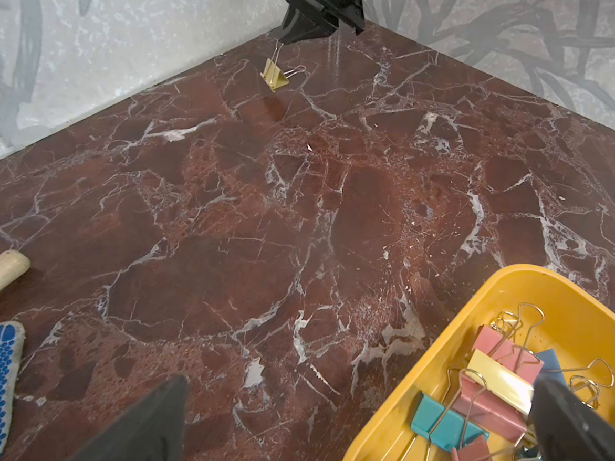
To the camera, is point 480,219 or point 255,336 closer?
point 255,336

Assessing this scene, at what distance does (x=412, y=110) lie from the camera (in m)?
0.489

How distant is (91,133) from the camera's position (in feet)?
1.492

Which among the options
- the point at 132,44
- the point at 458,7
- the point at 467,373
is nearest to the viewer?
the point at 467,373

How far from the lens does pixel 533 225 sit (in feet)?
1.229

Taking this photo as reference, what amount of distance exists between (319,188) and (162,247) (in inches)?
6.61

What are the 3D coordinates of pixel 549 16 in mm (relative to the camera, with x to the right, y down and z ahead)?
(394, -326, 501)

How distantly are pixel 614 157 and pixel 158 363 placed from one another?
1.939 feet

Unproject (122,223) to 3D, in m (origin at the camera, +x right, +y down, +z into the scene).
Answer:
(-0.179, -0.009, 0.381)

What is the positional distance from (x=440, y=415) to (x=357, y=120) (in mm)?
346

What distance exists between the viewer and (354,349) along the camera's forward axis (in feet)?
1.008

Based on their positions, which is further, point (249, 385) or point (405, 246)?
point (405, 246)

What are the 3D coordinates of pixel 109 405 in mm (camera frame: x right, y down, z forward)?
(-140, 117, 291)

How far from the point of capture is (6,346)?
31.2cm

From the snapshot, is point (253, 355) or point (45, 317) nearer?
point (253, 355)

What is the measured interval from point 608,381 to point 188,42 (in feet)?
2.128

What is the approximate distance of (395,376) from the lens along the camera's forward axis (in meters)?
0.294

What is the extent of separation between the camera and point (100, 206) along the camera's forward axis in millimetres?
394

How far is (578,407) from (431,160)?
39.1 centimetres

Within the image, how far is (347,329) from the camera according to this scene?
0.316m

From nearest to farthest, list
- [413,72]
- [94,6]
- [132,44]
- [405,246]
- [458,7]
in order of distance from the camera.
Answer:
[405,246] → [94,6] → [132,44] → [413,72] → [458,7]

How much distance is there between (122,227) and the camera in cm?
37.9
